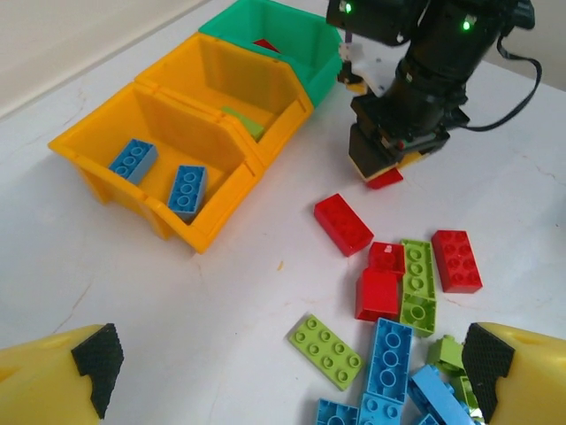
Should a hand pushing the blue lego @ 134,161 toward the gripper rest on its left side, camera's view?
yes
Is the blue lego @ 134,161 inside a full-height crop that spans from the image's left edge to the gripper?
yes
